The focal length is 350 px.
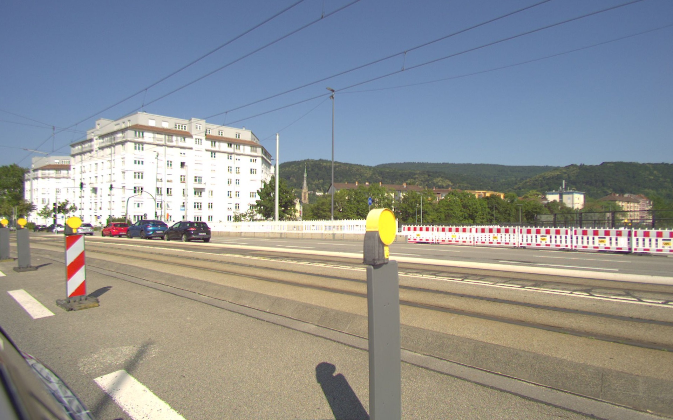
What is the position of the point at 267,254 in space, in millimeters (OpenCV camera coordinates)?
(-2315, 1639, 12794)

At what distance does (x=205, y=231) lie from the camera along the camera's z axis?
23.0m

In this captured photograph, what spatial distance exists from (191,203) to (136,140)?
16.2 m

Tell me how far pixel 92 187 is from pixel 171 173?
19188 mm

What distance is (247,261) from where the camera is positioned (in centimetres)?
1017

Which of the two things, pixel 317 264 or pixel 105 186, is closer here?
pixel 317 264

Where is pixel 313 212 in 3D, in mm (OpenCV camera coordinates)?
(-3875, 769, 74479)

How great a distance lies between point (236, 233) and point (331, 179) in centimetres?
1119

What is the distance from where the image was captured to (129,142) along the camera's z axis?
6915 centimetres

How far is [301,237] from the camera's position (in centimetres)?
2751

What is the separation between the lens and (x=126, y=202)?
69007mm

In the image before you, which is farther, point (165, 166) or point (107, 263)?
point (165, 166)

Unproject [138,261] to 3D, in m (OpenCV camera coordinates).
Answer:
(-5.93, 1.56, 10.74)

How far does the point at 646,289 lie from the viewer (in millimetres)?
6066

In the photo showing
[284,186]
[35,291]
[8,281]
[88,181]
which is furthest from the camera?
[88,181]

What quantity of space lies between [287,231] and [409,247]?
1282 centimetres

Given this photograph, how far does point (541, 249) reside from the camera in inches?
678

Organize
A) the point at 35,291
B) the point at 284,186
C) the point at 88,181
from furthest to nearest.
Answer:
1. the point at 88,181
2. the point at 284,186
3. the point at 35,291

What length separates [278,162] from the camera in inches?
1355

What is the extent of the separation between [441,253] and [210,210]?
71538mm

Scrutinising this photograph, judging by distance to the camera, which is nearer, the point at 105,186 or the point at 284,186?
the point at 284,186

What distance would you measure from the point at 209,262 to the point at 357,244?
12.5 m

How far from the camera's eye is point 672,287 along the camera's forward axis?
620 centimetres
